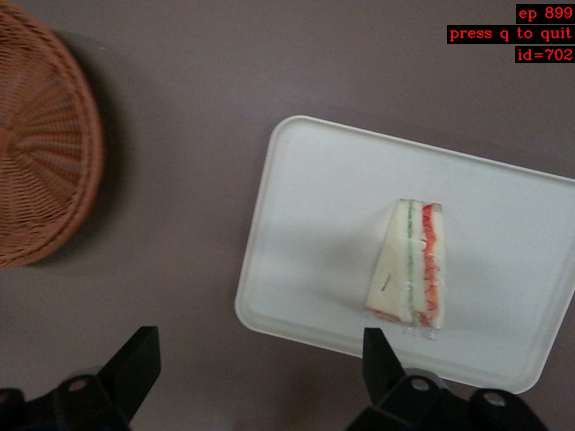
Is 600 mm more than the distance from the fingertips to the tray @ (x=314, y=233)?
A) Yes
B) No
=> A)
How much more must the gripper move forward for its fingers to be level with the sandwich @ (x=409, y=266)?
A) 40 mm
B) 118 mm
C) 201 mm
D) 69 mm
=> C)
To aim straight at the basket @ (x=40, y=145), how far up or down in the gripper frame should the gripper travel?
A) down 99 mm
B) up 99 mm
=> B)
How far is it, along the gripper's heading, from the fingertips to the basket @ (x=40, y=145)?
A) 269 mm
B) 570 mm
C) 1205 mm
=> A)
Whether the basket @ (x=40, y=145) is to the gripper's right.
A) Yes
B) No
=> B)
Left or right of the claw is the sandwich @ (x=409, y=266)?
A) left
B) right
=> B)
